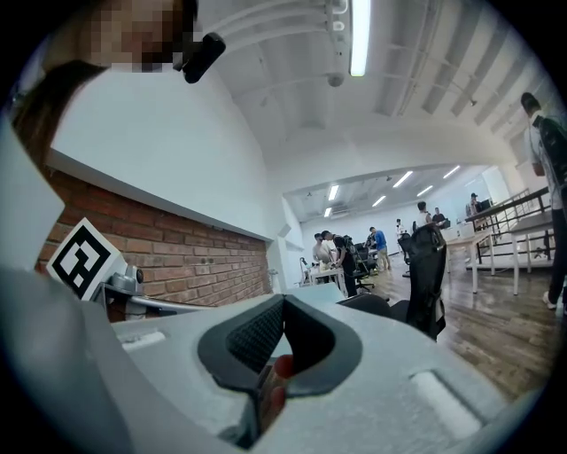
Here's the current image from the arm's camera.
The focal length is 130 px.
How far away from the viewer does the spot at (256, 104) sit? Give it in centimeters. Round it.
approx. 135 cm
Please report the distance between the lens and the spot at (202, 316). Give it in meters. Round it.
approx. 0.06 m
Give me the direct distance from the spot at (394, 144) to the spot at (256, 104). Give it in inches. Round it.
approx. 93 in
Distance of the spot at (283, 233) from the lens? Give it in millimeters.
approx. 1942 mm
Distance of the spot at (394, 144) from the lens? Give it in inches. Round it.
approx. 69 in
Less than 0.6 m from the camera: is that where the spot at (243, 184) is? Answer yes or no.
no
